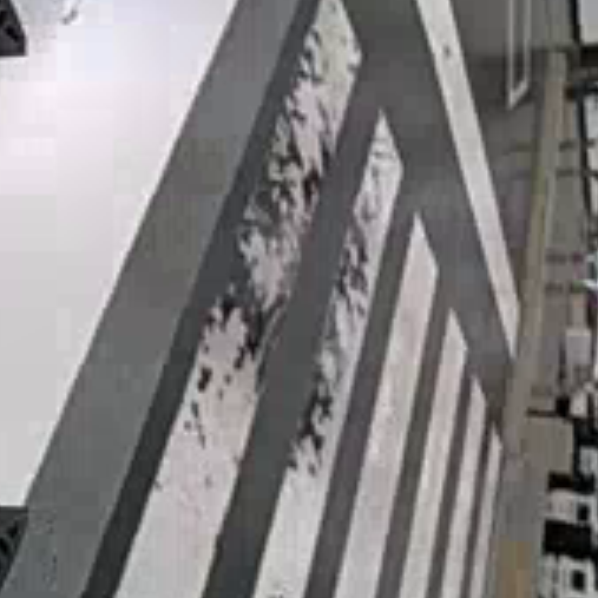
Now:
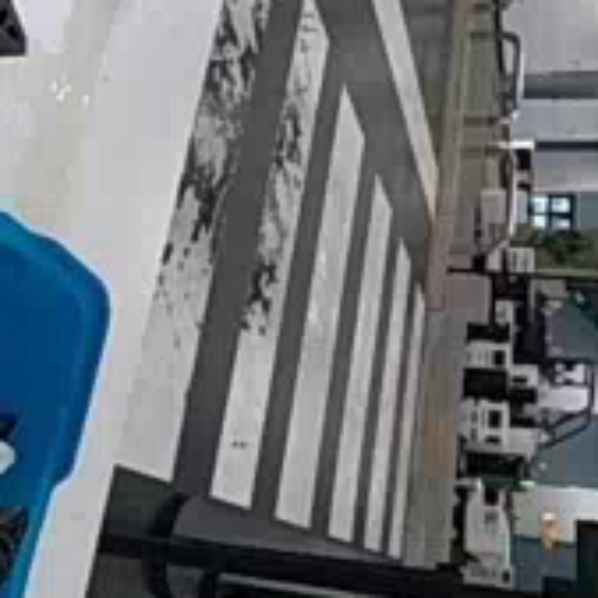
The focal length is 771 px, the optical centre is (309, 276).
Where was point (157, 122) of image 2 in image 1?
[78, 212]
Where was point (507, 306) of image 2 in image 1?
[593, 454]
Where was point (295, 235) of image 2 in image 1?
[356, 367]
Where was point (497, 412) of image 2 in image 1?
[580, 572]
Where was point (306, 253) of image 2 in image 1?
[367, 387]
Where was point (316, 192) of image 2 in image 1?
[382, 323]
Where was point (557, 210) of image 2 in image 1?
out of view
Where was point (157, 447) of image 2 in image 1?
out of view
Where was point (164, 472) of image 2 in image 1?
out of view
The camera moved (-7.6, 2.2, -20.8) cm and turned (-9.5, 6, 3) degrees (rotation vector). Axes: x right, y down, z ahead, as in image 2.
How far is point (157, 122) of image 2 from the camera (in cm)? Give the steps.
In image 1: (78, 212)
Lens distortion: small
Without the rotation = (78, 212) rotated by (9.5, -6, -3) degrees = (-28, 90)
Parallax in x = -28 - 157 = -185 px
Pixels from centre = -28 - 309 = -337 px
Depth = (focal length * move right - pixels from centre * move ahead) / parallax = (771 * (-7.6) - (-337) * (-20.8)) / (-185) = (-5859.6 - 7009.6) / (-185) = -12869.2 / (-185) = 69.6 cm
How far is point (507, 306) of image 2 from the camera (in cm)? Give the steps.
In image 1: (593, 454)
Lens distortion: small
Without the rotation = (593, 454) rotated by (9.5, -6, -3) degrees = (504, 307)
Parallax in x = 504 - 507 = -3 px, too small to triangulate
Depth by eye ≈ 966.4 cm
